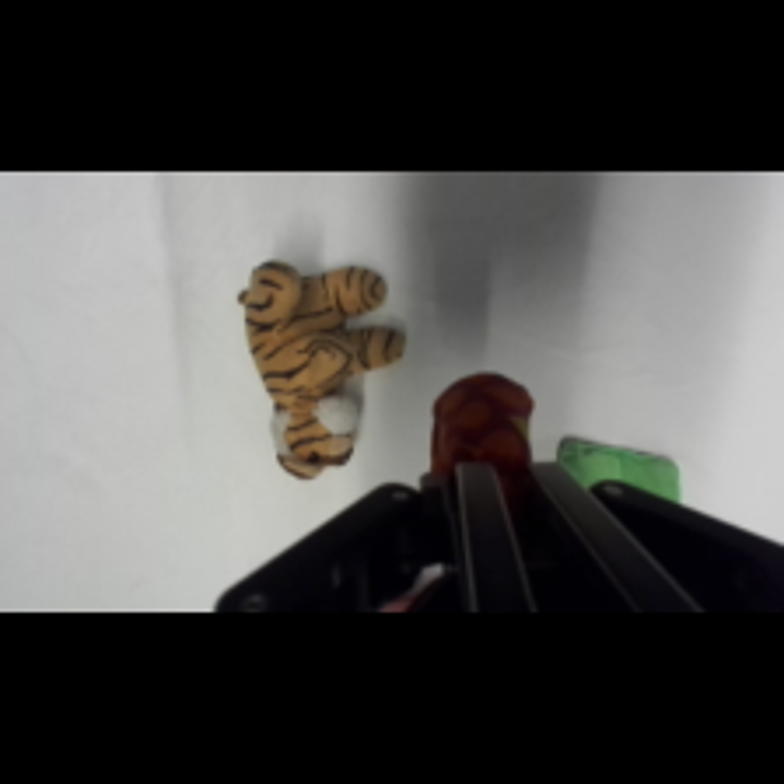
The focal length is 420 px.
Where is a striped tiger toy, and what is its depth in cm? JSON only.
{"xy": [313, 362], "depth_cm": 23.9}
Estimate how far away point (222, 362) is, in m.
0.31
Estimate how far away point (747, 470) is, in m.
0.30
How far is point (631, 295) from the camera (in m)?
0.28
